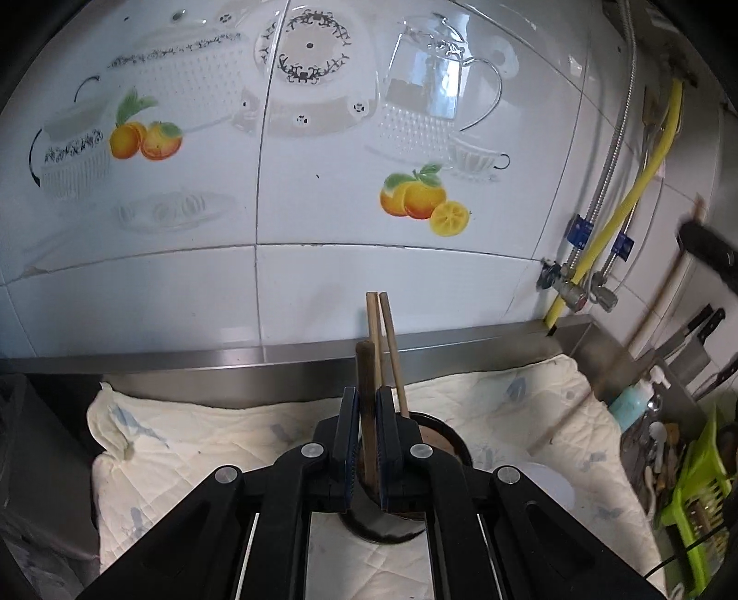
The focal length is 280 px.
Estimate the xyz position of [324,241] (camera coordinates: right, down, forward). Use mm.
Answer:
(-38, -67, 232)

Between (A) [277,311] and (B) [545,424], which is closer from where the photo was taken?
(A) [277,311]

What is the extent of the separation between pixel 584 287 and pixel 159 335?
0.614 m

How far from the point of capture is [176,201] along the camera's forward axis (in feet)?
0.537

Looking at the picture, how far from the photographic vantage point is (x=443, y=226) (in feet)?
0.851

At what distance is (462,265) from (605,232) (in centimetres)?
26.4

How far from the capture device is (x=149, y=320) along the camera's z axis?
0.212 metres

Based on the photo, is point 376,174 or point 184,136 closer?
point 184,136

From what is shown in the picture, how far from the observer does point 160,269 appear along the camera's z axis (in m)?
0.190

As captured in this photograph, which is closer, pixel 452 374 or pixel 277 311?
pixel 277 311

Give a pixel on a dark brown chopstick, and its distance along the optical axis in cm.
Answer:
[367, 397], 11.8 cm

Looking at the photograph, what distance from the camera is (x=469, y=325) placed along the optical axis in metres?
0.370

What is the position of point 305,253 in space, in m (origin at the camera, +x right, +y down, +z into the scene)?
(-0.055, -0.056, 0.232)

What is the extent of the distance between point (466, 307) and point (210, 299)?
29.1 centimetres

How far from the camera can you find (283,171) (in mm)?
183

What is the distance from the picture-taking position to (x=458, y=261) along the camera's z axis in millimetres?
293

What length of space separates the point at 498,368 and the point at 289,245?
0.365 m

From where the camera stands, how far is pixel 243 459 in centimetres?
27.4

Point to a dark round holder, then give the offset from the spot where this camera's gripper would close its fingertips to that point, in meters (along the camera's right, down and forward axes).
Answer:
[443,436], offset (0.069, 0.074, 0.114)

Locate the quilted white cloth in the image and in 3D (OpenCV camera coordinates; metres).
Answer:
(194,453), at (-0.205, 0.155, 0.260)
